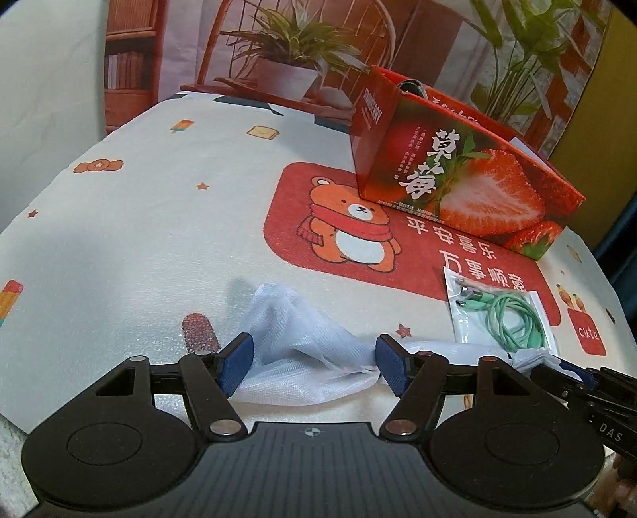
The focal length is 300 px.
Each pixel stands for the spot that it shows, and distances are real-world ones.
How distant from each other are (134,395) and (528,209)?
1.366ft

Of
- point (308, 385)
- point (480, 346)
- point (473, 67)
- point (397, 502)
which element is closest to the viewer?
point (397, 502)

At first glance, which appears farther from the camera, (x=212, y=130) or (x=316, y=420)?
(x=212, y=130)

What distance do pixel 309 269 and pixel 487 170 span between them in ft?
0.75

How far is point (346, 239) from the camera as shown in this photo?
0.27 meters

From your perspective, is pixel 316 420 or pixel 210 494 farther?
pixel 316 420

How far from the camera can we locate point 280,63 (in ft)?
1.77

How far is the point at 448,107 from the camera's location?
41.6 centimetres

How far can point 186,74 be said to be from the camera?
1.813 feet

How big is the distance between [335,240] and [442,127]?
158 millimetres

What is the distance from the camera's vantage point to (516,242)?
0.34 meters

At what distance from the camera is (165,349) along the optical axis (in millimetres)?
157

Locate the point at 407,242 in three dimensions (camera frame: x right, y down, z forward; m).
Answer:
(0.098, -0.028, 0.292)

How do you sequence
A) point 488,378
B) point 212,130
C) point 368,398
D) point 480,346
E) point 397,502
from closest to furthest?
point 397,502
point 488,378
point 368,398
point 480,346
point 212,130

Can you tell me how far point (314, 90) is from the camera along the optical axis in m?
0.58

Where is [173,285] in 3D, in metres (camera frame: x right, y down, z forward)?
(-0.096, 0.011, 0.188)

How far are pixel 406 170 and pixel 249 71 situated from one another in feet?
1.64

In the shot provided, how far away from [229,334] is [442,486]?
157 mm

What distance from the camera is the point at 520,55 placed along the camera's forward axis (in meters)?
0.42

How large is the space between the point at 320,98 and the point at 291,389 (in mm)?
640

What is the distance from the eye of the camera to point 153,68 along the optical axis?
0.53 meters

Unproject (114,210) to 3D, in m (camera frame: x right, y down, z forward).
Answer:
(-0.177, -0.053, 0.218)

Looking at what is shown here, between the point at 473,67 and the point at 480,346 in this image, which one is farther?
the point at 473,67
